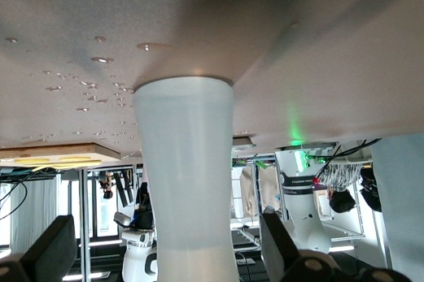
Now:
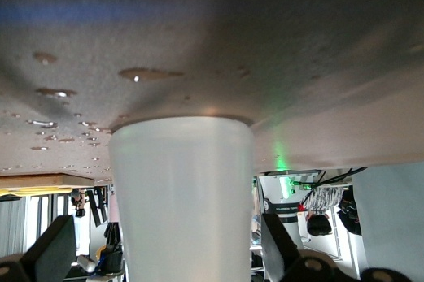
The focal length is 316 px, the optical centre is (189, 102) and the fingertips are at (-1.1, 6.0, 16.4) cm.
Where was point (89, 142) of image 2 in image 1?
[118, 103]
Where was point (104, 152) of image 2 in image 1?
[129, 114]
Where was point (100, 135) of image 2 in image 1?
[126, 95]
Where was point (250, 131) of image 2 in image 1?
[231, 90]
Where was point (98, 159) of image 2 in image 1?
[124, 123]
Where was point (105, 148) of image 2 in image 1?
[130, 109]
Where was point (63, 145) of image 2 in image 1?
[100, 106]
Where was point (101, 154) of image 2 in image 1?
[126, 117]
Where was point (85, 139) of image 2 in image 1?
[116, 99]
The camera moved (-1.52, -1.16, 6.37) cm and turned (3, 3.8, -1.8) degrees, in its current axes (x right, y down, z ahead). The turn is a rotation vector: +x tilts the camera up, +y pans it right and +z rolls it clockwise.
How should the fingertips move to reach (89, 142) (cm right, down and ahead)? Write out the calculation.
Same point in image 1: (118, 103)
Lens distortion: small
With the camera's turn undone = (118, 103) rotated by (-3, -3.8, 1.8) degrees = (95, 117)
Shift in y = 117 - 142 = -25 px
Pixels from centre = 117 - 102 = 15 px
Depth = (focal length × move down - pixels from centre × move ahead) / shift = (316 × (-1.16) - 15 × 6.37) / (-25) = (-366.56 - 95.55) / (-25) = -462.11 / (-25) = 18.5 cm
Right of the camera = (x - centre x) × depth / focal length = (89 - 189) × 18.5 / 316 = -5.9 cm
Down from the camera = (y - centre y) × depth / focal length = (142 - 102) × 18.5 / 316 = 2.3 cm
From the fingertips = (right, down, depth) - fingertips = (-5.9, 2.3, 18.5) - (-1.1, 6.0, 16.4) = (-4.8, -3.7, 2.1) cm
Between the fingers? no
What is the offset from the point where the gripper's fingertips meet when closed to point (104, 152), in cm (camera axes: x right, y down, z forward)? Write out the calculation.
Same point in image 1: (129, 114)
Lens distortion: small
With the camera's turn undone = (129, 114) rotated by (-3, -3.8, 1.8) degrees = (106, 129)
Shift in y = 129 - 152 = -23 px
Pixels from centre = 129 - 102 = 27 px
Depth = (focal length × move down - pixels from centre × move ahead) / shift = (316 × (-1.16) - 27 × 6.37) / (-23) = (-366.56 - 171.99) / (-23) = -538.55 / (-23) = 23.4 cm
Right of the camera = (x - centre x) × depth / focal length = (104 - 189) × 23.4 / 316 = -6.3 cm
Down from the camera = (y - centre y) × depth / focal length = (152 - 102) × 23.4 / 316 = 3.7 cm
From the fingertips = (right, down, depth) - fingertips = (-6.3, 3.7, 23.4) - (-1.1, 6.0, 16.4) = (-5.2, -2.3, 7.0) cm
Between the fingers? no
